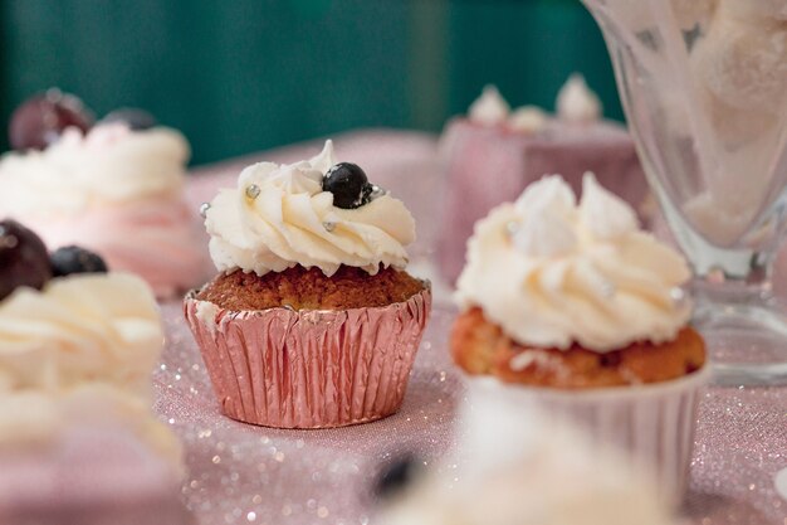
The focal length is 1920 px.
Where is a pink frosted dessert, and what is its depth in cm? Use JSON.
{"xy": [526, 159], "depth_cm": 68.1}
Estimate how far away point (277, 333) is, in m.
0.516
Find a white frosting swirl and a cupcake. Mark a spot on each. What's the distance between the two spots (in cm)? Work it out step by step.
White frosting swirl: at (573, 272), depth ≈ 43.7 cm
Cupcake: at (583, 322), depth ≈ 43.3 cm
Difference in the image plane ≈ 1.1 cm
Depth difference = 43.7 - 43.3 = 0.4 cm
Straight-line distance = sqrt(difference in the image plane^2 + depth difference^2) = sqrt(1.1^2 + 0.4^2) = 1.2 cm
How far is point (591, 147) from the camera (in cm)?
68.9
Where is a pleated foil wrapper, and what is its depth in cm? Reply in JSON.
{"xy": [309, 361], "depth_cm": 52.0}
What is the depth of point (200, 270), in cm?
69.4
